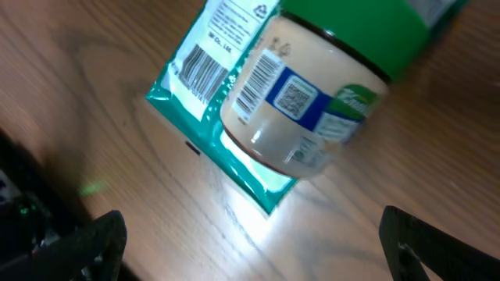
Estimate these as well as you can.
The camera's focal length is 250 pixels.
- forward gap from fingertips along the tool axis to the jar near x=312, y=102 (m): 0.029
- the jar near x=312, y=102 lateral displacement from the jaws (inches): right by 1.1
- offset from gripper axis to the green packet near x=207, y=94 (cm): left by 3.0 and up by 2.4
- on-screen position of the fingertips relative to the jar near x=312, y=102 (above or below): below
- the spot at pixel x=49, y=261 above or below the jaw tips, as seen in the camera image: below
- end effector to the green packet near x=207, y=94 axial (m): 0.111
